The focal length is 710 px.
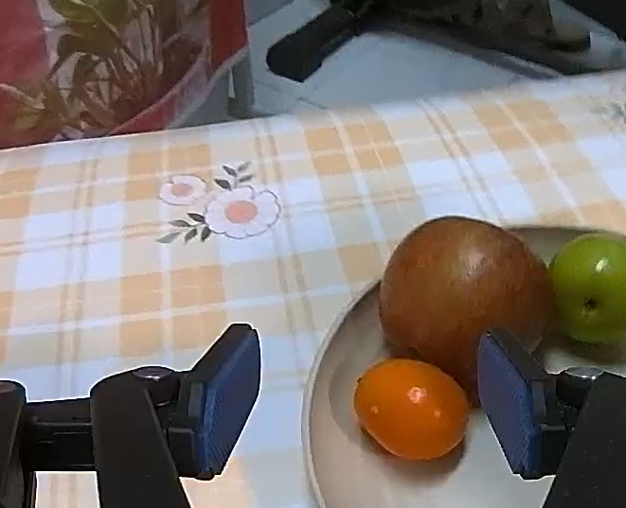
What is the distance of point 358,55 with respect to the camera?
1.395 metres

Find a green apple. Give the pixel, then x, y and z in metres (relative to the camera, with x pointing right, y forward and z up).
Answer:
(599,288), at (0.111, 0.262, -0.015)

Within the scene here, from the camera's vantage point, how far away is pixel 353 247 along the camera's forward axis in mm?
343

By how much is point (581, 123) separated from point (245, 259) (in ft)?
0.731

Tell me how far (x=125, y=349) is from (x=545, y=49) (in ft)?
4.083

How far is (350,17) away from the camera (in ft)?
4.646

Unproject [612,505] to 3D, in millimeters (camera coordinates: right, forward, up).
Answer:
(32, 69, -28)

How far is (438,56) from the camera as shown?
4.534ft

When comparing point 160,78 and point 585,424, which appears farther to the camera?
point 160,78

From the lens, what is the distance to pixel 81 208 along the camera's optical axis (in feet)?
1.224

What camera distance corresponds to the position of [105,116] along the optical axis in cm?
80.8

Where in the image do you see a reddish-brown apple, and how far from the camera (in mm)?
[460,294], 249 mm

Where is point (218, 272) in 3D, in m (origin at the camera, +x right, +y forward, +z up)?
(-0.045, 0.335, -0.009)

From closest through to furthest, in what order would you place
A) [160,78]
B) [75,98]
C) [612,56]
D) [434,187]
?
[434,187] < [75,98] < [160,78] < [612,56]

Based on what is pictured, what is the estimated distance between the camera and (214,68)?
0.992 m

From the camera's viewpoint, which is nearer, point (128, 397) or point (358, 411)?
point (128, 397)

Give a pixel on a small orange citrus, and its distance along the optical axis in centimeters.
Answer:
(409, 405), 24.1 centimeters

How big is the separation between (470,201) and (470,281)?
123 mm

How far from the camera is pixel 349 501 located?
0.764 feet

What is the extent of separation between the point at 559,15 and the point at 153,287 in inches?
50.37
